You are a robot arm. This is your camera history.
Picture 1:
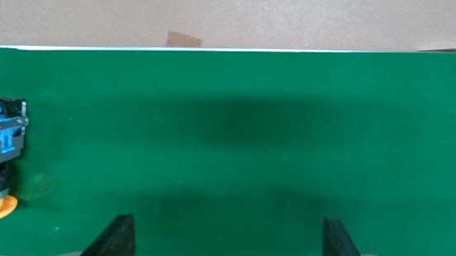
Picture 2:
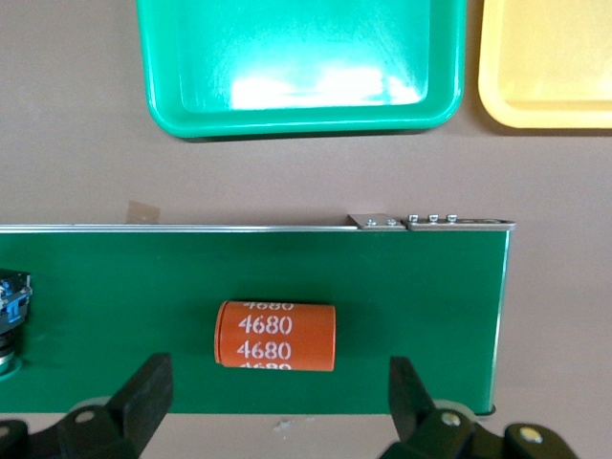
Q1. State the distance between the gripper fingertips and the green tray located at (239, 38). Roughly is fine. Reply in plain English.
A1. Distance from the claw tips to the green tray located at (239, 38) is estimated at 268 millimetres.

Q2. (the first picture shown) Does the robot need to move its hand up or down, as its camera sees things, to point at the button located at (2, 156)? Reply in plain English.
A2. For the jaws to point directly at the button located at (2, 156), the camera frame direction is up.

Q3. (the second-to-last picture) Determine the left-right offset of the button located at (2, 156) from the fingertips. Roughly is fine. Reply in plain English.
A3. Compared with the fingertips, the button located at (2, 156) sits off to the side by 147 millimetres to the left.

